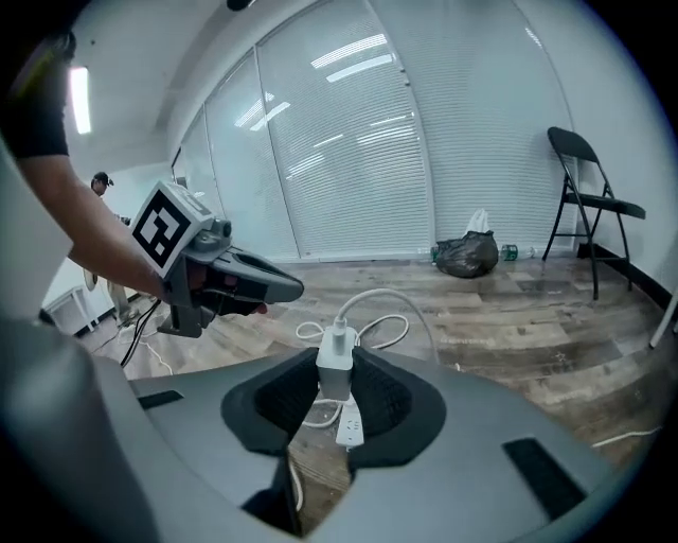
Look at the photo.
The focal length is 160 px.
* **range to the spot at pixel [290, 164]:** 115 cm
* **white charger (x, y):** [337, 364]
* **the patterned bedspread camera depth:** not in view
